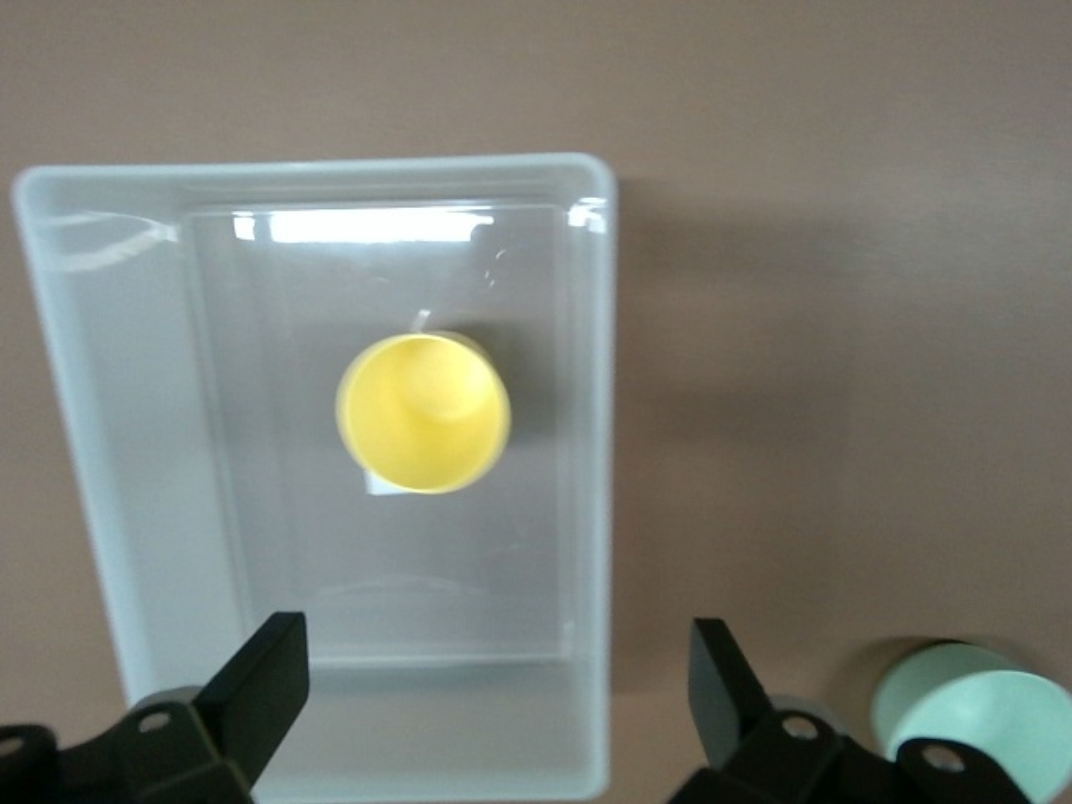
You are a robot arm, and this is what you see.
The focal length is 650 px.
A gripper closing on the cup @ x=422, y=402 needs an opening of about 8 cm.
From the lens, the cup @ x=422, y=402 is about 38 cm away.
